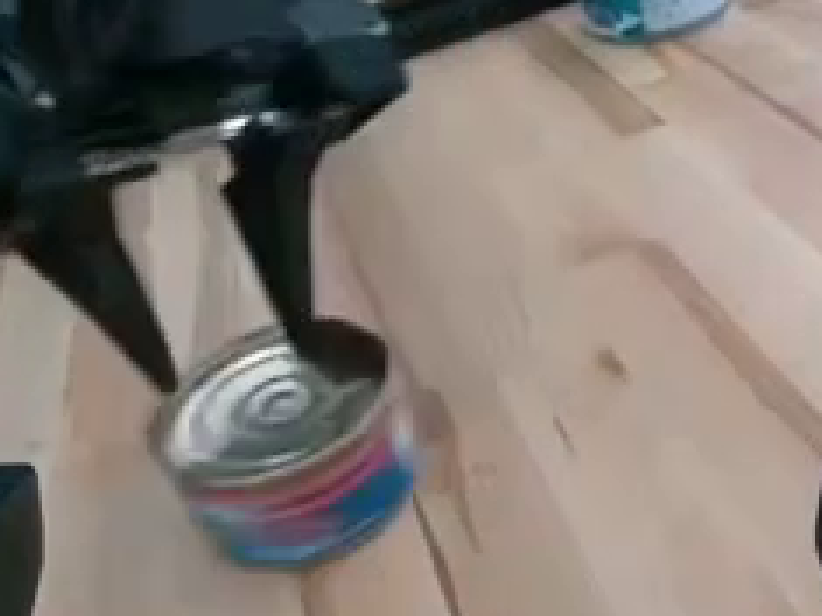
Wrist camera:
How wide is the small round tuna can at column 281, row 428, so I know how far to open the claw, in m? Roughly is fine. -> 0.07
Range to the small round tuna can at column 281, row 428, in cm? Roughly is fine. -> 36
